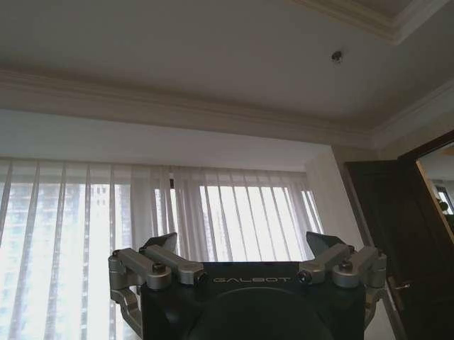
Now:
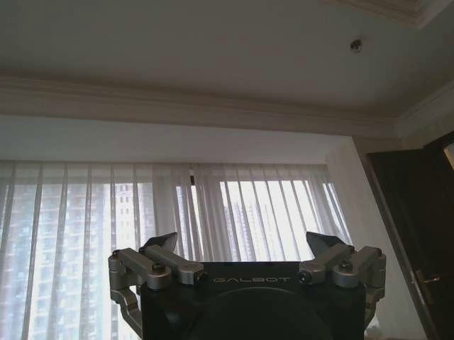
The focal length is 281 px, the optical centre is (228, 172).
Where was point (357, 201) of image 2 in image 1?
[334, 209]
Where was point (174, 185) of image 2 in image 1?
[152, 188]
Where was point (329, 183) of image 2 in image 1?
[308, 191]
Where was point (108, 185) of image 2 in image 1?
[83, 185]
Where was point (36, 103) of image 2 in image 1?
[8, 97]
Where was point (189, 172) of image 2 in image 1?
[169, 175]
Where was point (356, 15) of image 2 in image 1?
[338, 28]
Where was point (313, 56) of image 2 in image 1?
[296, 65]
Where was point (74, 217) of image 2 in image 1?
[44, 219]
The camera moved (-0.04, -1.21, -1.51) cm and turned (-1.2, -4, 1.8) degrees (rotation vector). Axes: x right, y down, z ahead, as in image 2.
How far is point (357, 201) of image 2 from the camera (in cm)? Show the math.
Match in image 1: (334, 209)
Lens distortion: small
Corrected for the turn = (334, 209) rotated by (1.2, 4, -1.8) degrees = (358, 200)
Disparity in x = 358 − 357 = 1 px, too small to triangulate
Estimated depth ≈ 256.0 cm
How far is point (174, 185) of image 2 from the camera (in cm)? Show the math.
Match in image 1: (152, 188)
Lens distortion: small
Corrected for the turn = (152, 188) rotated by (1.2, 4, -1.8) degrees = (173, 184)
Disparity in x = 173 − 174 = -1 px, too small to triangulate
Estimated depth ≈ 272.4 cm
